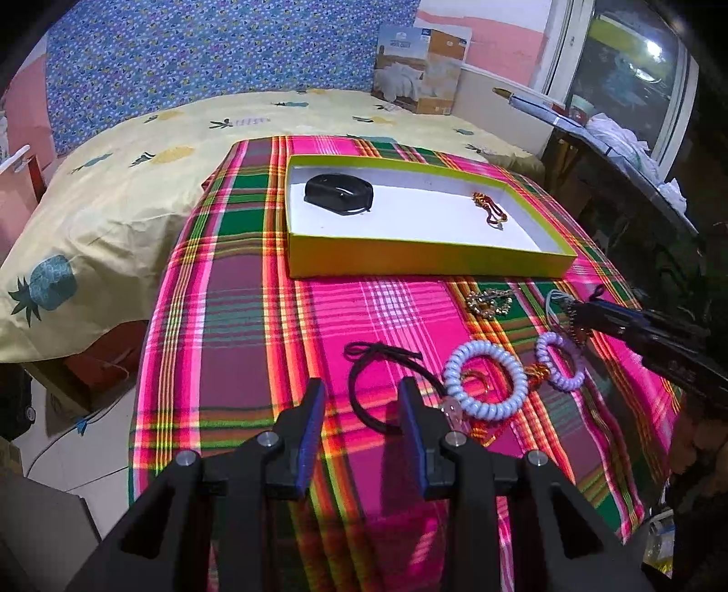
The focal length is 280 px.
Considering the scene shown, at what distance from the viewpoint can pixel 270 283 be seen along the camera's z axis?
0.562 ft

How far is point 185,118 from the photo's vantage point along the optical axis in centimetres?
69.0

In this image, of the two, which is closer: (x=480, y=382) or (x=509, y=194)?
(x=480, y=382)

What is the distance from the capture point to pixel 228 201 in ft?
0.743

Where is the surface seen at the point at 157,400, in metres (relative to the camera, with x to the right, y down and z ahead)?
(-0.102, 0.044, 0.109)

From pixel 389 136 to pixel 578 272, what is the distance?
2.187 ft

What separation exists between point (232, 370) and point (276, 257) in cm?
8.9

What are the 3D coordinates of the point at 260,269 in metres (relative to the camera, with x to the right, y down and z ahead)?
(-0.067, -0.029, 0.178)

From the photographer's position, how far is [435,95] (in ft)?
3.682

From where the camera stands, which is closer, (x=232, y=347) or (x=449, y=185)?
(x=232, y=347)

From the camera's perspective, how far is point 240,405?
120 mm

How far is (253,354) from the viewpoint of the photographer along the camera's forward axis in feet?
0.457

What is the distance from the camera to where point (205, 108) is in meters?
0.774

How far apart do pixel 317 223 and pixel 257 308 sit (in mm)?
98

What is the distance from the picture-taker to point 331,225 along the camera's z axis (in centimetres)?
22.0

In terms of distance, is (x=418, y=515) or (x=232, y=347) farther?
(x=232, y=347)

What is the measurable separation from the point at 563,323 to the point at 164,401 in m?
0.299
